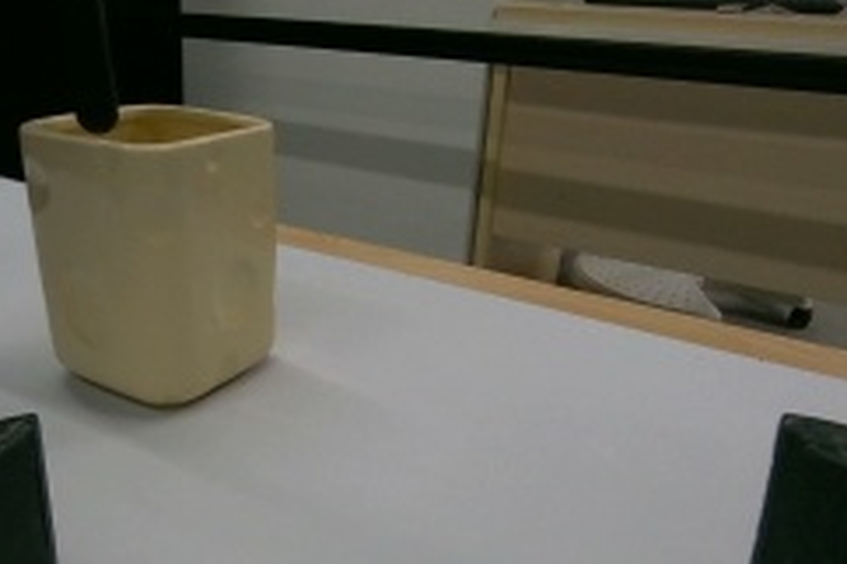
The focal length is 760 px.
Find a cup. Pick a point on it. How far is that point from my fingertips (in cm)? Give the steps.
Where the fingertips would meet: at (394, 440), depth: about 11.2 cm
Cup: at (152, 246), depth: about 28.0 cm
Forward = object depth - fingertip depth = 28.0 - 11.2 = 16.8 cm
Right of the fingertips: about -7.6 cm
Down from the fingertips: about -6.1 cm
Distance = sqrt(forward^2 + right^2 + down^2) = sqrt(16.8^2 + (-7.6)^2 + (-6.1)^2) = 19.4 cm
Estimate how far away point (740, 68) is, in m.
0.952
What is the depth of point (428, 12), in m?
1.412
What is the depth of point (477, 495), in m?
0.272
